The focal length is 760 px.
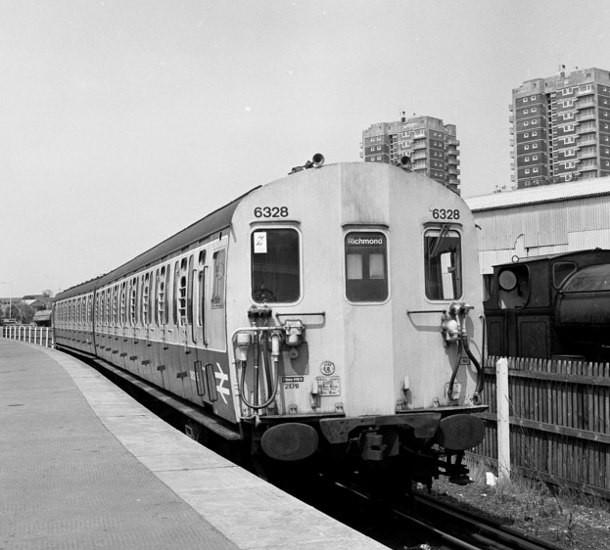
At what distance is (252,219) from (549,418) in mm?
4704

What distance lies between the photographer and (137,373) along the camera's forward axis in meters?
15.0

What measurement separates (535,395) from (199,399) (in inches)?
167

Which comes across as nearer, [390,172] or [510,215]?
[390,172]

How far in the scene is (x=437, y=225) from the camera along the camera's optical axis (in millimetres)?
7641

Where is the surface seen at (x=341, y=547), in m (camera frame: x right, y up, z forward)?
(0.22, -1.65, 4.60)

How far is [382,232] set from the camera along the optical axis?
7347 mm

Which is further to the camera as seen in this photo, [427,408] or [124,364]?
[124,364]

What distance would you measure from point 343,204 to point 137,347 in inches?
338

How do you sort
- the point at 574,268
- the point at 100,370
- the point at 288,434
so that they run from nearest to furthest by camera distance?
the point at 288,434 → the point at 574,268 → the point at 100,370

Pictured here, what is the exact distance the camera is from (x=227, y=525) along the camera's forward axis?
5.12 meters

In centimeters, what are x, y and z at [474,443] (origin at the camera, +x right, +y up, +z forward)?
(161, -161, 722)

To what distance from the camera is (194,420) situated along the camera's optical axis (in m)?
9.51

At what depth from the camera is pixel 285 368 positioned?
7016mm

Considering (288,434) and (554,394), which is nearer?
(288,434)

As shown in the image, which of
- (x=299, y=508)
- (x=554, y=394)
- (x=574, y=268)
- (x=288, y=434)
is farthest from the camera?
(x=574, y=268)

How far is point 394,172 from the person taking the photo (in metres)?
7.45

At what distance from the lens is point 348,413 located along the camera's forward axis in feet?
23.1

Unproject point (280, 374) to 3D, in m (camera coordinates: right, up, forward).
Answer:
(-0.23, -0.92, 7.01)

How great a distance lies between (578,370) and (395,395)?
2995 millimetres

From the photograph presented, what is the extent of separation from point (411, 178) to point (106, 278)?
601 inches

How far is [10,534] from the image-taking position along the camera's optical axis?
16.2 ft

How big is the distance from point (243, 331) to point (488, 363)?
4875mm
